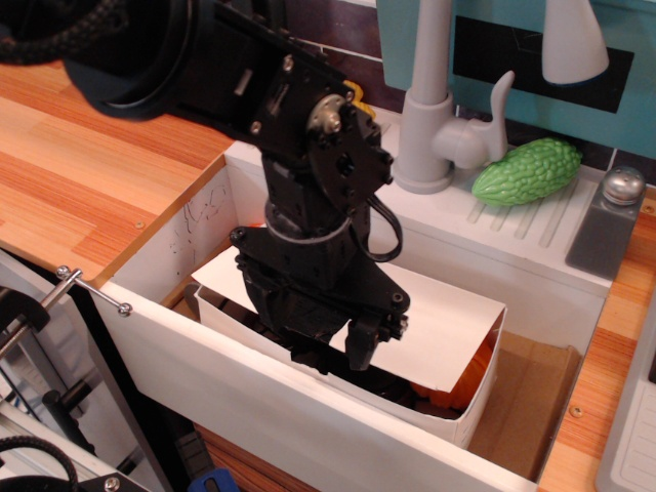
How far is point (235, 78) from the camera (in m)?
0.19
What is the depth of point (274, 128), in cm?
20.6
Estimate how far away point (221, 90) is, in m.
0.19
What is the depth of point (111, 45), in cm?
14.8
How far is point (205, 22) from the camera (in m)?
0.16
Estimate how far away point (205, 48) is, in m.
0.16
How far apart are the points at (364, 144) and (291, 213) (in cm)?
4.9
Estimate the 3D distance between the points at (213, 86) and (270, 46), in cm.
2.6
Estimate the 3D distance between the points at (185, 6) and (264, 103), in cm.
4.8
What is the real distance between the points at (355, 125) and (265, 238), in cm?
11.5
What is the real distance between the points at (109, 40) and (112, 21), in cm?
0.5
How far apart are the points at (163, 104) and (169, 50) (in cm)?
1.4
